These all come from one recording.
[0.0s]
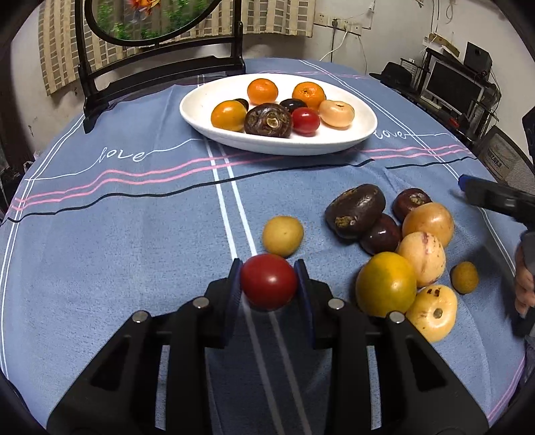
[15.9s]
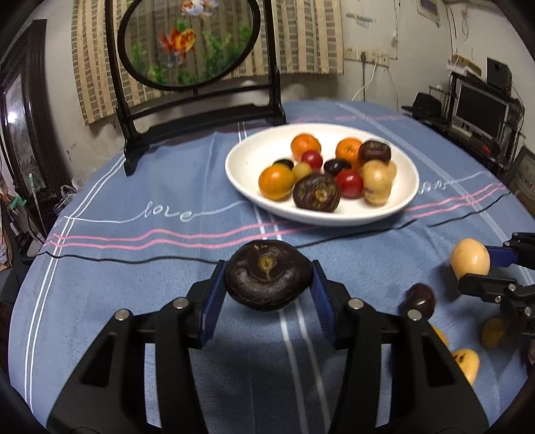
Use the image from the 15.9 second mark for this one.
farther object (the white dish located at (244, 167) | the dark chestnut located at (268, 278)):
the white dish
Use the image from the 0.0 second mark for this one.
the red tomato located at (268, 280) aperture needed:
2.8 cm
